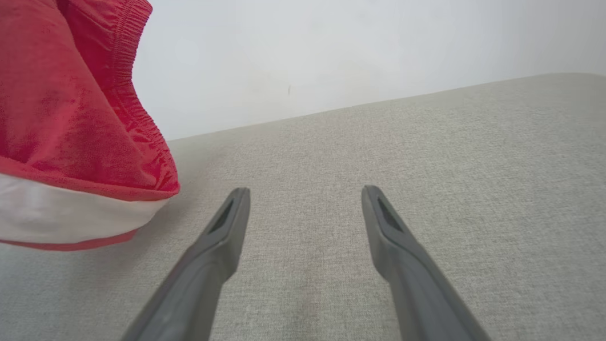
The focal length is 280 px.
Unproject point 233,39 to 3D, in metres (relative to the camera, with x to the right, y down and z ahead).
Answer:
(-0.136, -0.258, 0.577)

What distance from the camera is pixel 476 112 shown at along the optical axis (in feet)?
1.034

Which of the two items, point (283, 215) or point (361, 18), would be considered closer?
point (283, 215)

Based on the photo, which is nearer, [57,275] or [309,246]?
[309,246]

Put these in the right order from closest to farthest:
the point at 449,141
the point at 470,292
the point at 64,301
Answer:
the point at 470,292 < the point at 64,301 < the point at 449,141

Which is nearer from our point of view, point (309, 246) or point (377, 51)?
point (309, 246)

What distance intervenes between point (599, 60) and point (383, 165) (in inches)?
22.92

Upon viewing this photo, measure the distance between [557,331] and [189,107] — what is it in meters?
0.694

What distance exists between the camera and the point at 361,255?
0.609 feet

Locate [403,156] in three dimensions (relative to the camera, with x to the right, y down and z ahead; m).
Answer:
(0.097, -0.013, 0.267)

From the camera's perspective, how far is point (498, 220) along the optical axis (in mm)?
183

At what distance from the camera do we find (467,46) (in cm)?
52.4

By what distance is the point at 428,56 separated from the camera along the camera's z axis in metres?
0.542

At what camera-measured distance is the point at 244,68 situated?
602 millimetres

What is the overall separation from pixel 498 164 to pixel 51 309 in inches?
14.81

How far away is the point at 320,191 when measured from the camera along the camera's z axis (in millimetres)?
250

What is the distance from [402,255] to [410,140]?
238 mm

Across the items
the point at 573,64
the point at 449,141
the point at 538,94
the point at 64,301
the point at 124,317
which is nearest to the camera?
the point at 124,317

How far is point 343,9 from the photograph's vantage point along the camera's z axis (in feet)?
1.723

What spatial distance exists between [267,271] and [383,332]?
0.085m

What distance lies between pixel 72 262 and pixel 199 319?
256 millimetres

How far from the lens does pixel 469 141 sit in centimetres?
26.6

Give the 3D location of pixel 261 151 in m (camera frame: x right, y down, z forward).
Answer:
(-0.049, -0.024, 0.350)
